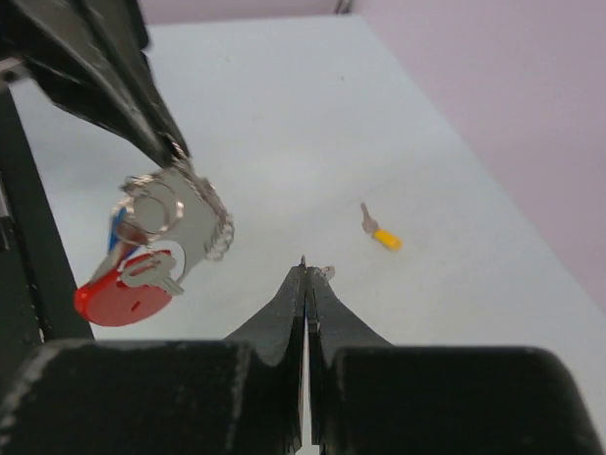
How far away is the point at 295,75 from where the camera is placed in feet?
2.293

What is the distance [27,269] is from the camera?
41.8 centimetres

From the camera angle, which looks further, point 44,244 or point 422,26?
point 422,26

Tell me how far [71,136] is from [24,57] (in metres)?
0.387

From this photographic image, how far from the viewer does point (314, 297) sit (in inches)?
4.27

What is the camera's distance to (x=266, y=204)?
21.38 inches

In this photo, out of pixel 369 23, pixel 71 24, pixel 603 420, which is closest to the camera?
pixel 71 24

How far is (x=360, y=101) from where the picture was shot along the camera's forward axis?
715 mm

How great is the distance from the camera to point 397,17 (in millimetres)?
779

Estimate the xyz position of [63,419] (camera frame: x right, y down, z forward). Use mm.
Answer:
(-19, 15, 31)

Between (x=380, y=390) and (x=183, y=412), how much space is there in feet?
0.053

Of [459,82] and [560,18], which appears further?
[459,82]

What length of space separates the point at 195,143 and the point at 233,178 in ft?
0.253

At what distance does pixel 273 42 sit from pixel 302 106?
16.5 cm

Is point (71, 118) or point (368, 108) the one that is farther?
point (368, 108)

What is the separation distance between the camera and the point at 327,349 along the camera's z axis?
7.3 cm

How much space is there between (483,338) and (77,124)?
2.085 feet

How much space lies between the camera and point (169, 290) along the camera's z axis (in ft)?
0.617

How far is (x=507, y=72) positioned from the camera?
2.073 feet

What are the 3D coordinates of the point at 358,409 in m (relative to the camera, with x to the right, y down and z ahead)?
(0.005, 0.015, 0.032)

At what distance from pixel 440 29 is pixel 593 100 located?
29.6 centimetres

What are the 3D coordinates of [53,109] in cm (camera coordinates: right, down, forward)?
(-33.9, -16.0, 52.4)

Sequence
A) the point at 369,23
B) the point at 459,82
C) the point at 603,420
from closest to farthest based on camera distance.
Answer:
1. the point at 603,420
2. the point at 459,82
3. the point at 369,23
